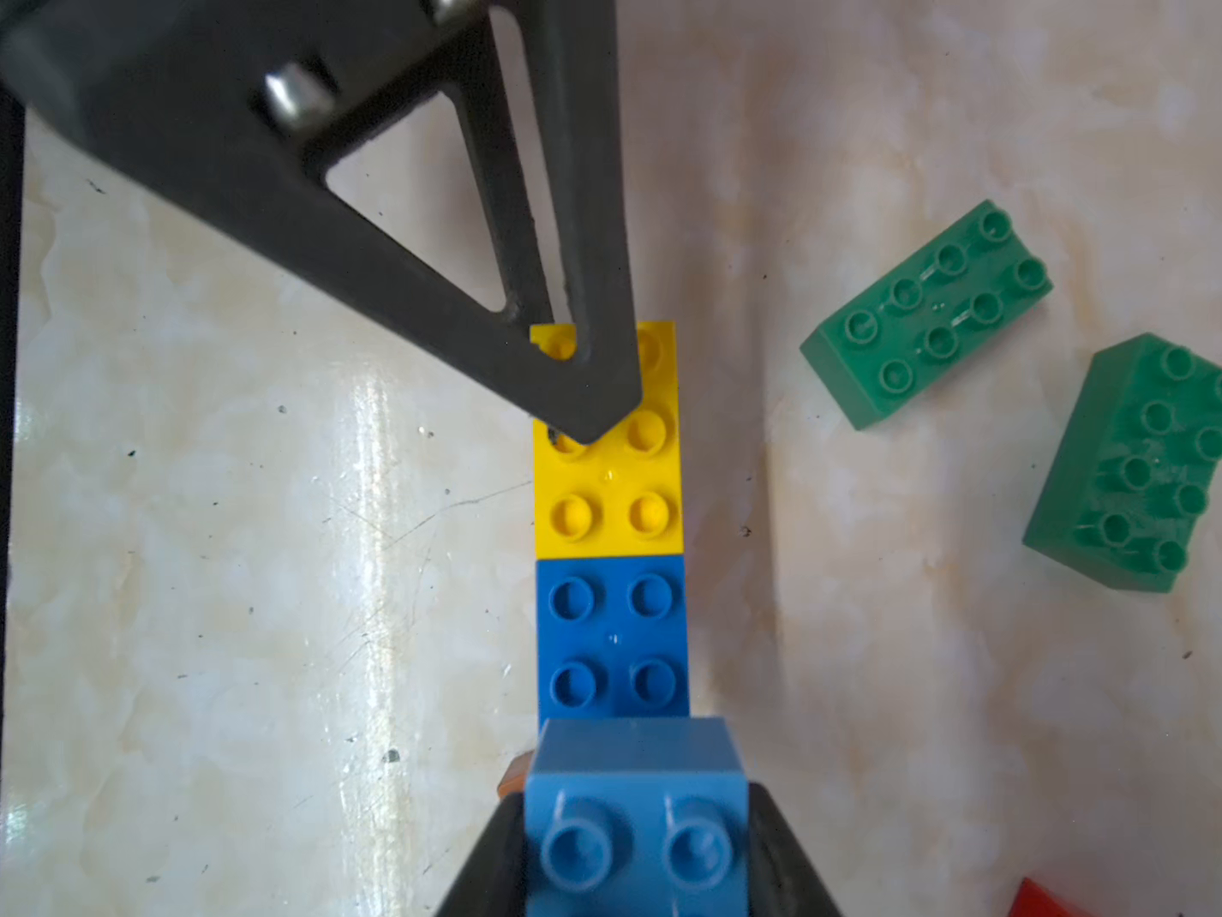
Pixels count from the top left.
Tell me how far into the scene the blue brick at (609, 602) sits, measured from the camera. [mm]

About 121 mm from the camera.

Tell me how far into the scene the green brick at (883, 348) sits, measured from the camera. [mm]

About 168 mm from the camera.

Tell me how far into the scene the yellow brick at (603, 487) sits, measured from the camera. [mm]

About 122 mm from the camera.

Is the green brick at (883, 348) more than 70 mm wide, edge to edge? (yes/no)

no

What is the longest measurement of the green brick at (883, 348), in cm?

It measures roughly 6.8 cm.

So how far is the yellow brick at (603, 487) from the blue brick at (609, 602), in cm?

Just about 2.3 cm.

